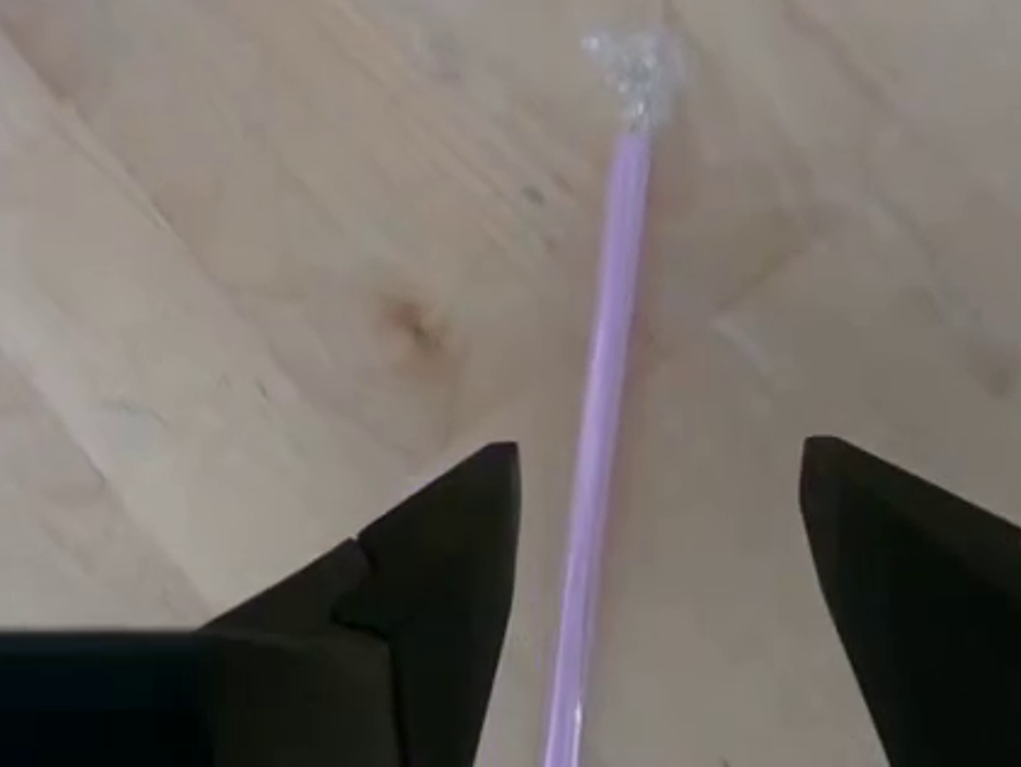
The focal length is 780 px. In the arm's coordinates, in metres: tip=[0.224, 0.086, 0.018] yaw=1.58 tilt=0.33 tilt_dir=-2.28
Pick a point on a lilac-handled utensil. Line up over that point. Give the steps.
Lilac-handled utensil: pixel (609, 382)
Where the gripper would land: (683, 422)
Error right in the image ~ -0.013 m
Error up in the image ~ 0.006 m
Image right, in the arm's axes = (cos(yaw), sin(yaw)) = (cos(1.58), sin(1.58)) = (-0.009, 1.000)
Image up, in the arm's axes = (-sin(yaw), cos(yaw)) = (-1.000, -0.009)
Move = error right * image right + error up * image up = -0.013 * (-0.009, 1.000) + 0.006 * (-1.000, -0.009) = (-0.006, -0.013) m
Target = tip + move = (0.224, 0.086) + (-0.006, -0.013) = (0.218, 0.073) m
Length of the move = sqrt((-0.006)**2 + (-0.013)**2) = 0.014 m
Already lined up (within 0.02 m)? 0.014 < 0.02, so yes
